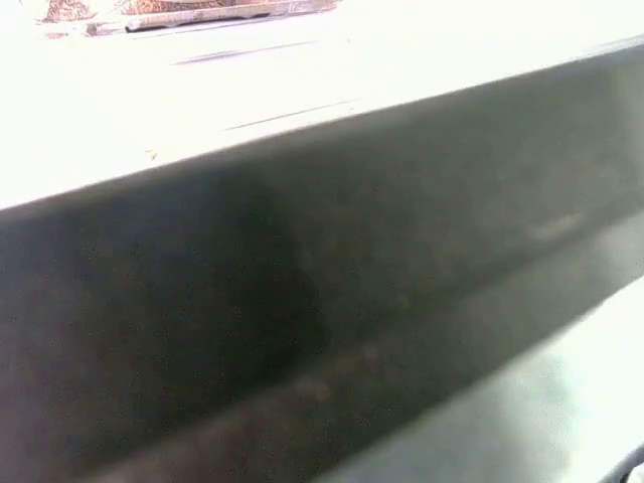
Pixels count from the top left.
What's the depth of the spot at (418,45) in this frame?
0.255 meters
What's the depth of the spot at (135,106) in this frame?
0.194 meters
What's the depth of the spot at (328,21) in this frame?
0.235 meters
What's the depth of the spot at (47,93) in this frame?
0.181 meters
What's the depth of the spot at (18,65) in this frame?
0.179 meters
